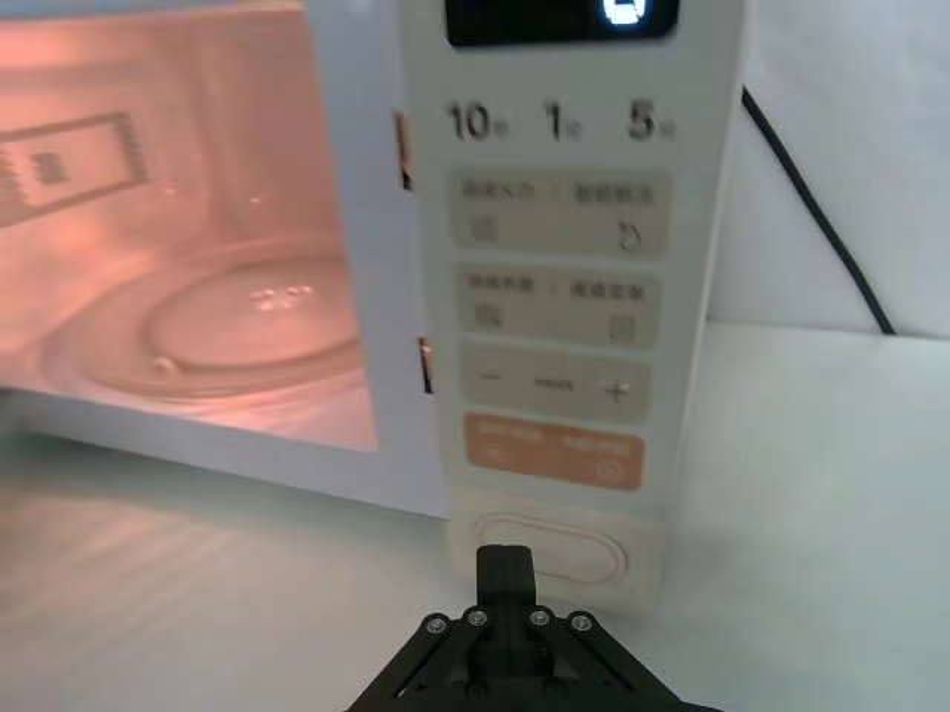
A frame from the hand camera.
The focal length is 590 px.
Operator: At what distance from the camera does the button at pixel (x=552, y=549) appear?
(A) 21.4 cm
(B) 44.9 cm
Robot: A
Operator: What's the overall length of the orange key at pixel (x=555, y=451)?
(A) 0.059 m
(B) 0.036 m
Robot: A
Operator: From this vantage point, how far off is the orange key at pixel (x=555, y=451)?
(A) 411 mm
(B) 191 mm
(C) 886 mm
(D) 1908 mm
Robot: B
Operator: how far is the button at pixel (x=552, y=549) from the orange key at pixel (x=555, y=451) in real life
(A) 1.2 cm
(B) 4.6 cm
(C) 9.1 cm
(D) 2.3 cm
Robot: B
